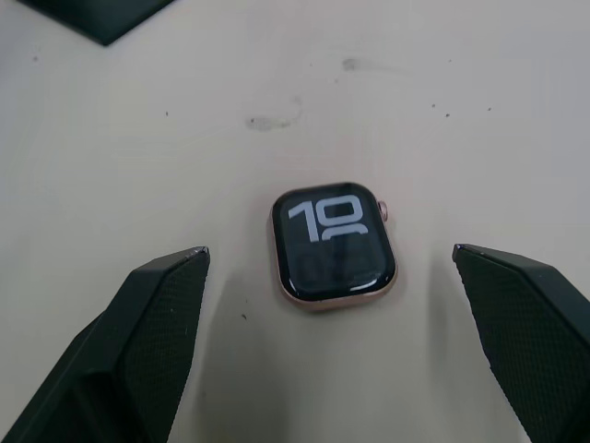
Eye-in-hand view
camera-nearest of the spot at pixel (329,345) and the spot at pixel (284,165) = spot at pixel (329,345)
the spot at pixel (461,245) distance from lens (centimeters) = 9.9
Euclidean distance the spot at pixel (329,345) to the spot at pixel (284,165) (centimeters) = 6.6
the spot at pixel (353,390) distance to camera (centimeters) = 9.4
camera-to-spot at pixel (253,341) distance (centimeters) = 10.2
